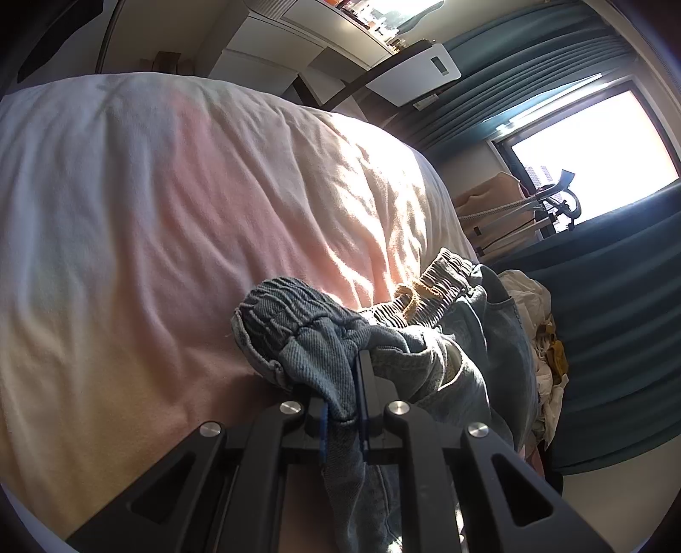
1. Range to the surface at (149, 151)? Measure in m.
The surface at (149, 151) has a depth from the camera of 0.122 m.
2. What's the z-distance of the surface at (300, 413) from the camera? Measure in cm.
The camera is separated from the surface at (300, 413) by 8.0 cm.
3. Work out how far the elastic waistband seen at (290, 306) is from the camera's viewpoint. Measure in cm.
The z-distance from the camera to the elastic waistband seen at (290, 306) is 11.6 cm.
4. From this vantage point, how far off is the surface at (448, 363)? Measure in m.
The z-distance from the camera to the surface at (448, 363) is 0.167 m.
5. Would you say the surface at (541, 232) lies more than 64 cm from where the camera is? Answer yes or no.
yes
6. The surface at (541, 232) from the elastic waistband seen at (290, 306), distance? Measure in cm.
From the surface at (541, 232) to the elastic waistband seen at (290, 306) it is 145.4 cm.
